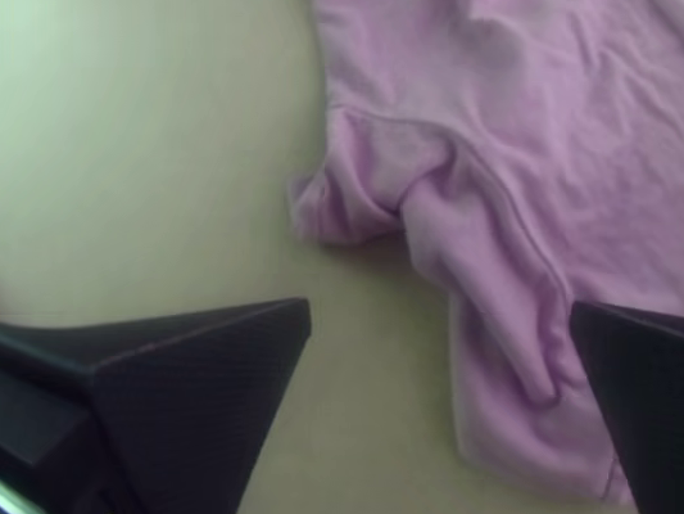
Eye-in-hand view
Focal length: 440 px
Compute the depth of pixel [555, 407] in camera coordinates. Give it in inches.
5.0 inches.

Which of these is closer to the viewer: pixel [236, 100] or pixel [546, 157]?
Pixel [546, 157].

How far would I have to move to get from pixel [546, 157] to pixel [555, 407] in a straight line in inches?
3.7 inches.

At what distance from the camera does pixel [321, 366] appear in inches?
6.3 inches.

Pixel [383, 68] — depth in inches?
6.9 inches.

